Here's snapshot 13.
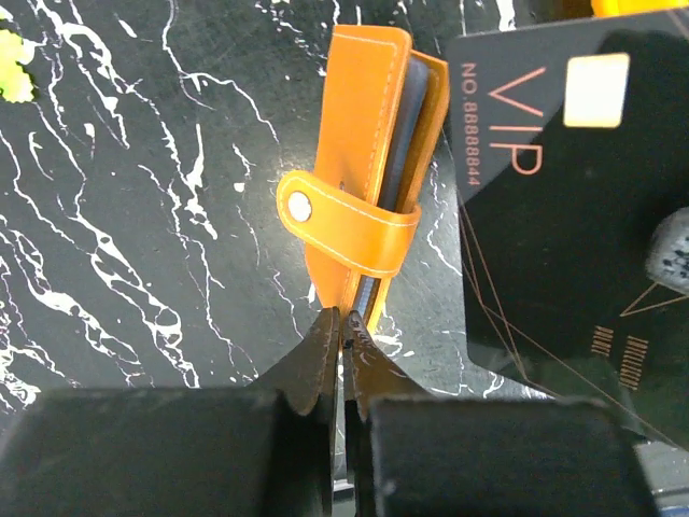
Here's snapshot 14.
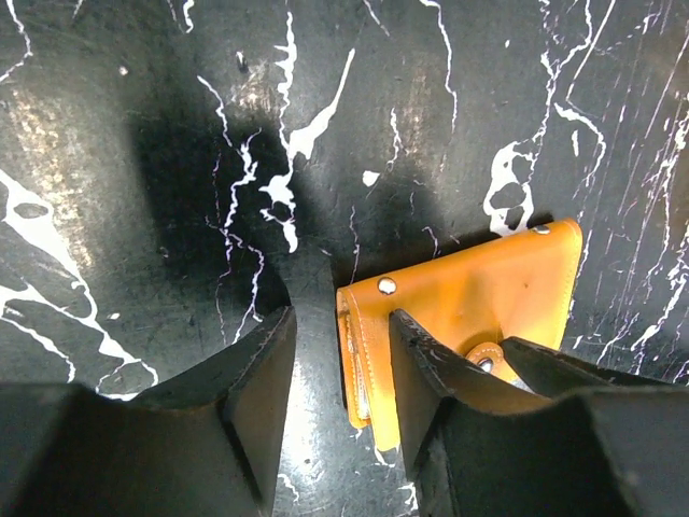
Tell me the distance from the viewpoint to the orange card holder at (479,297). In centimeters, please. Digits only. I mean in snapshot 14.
16.6

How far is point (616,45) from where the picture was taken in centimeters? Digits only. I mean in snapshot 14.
15.5

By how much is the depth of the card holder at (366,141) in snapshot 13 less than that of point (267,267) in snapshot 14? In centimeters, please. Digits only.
2.0

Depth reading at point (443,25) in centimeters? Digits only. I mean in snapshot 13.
19.3

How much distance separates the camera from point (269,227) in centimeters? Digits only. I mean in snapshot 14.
13.5

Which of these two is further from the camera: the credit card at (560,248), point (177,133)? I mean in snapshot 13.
point (177,133)

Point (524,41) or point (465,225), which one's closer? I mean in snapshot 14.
point (524,41)

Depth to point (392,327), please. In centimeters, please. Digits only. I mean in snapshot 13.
25.5

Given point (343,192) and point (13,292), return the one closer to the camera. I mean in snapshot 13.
point (343,192)

